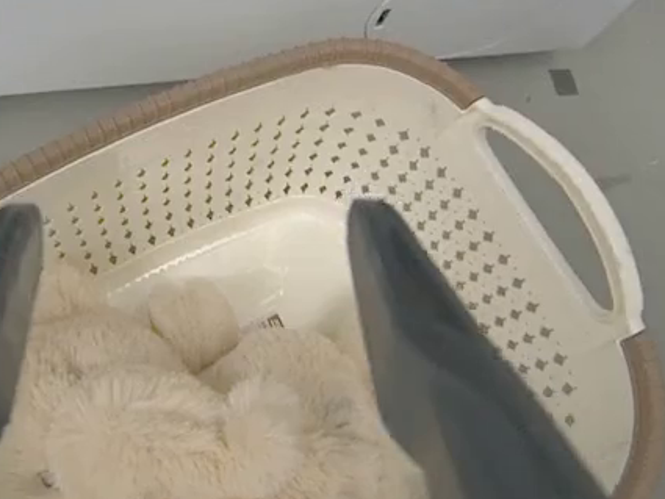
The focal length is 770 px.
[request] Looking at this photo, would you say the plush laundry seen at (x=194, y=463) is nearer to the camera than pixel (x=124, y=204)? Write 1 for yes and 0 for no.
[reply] 1
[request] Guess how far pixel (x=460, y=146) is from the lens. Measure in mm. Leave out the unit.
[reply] 378
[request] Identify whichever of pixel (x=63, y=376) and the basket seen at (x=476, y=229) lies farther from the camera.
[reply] basket seen at (x=476, y=229)
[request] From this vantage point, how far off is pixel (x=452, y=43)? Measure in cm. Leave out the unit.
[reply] 48.6
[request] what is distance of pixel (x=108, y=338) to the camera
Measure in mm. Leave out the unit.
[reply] 347
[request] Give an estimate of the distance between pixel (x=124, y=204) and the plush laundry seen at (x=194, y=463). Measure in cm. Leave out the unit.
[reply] 13.9
